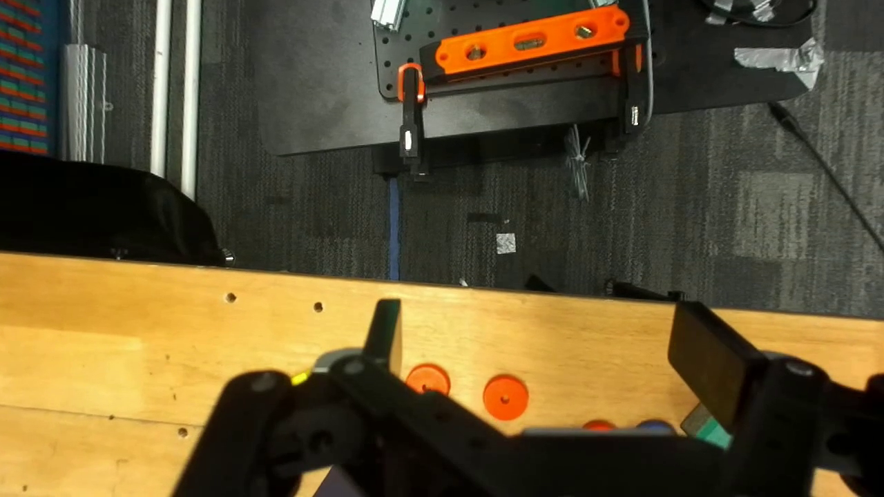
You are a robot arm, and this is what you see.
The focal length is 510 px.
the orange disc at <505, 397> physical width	3.7 cm
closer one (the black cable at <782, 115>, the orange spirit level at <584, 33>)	the orange spirit level
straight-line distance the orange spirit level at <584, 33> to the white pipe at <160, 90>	126.7 cm
